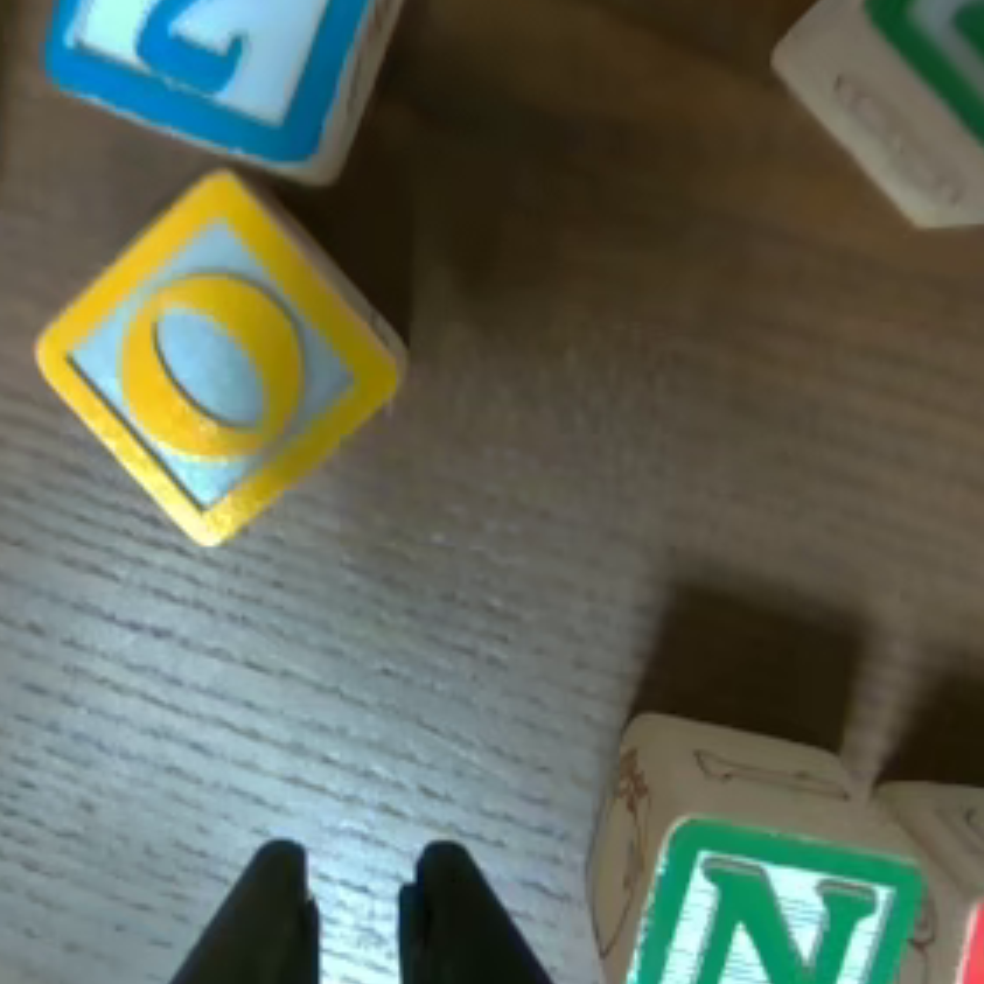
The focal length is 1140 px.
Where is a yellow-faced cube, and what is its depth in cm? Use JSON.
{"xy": [218, 358], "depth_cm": 12.1}
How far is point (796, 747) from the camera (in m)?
0.154
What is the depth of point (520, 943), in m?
0.074
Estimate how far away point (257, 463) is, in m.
0.123
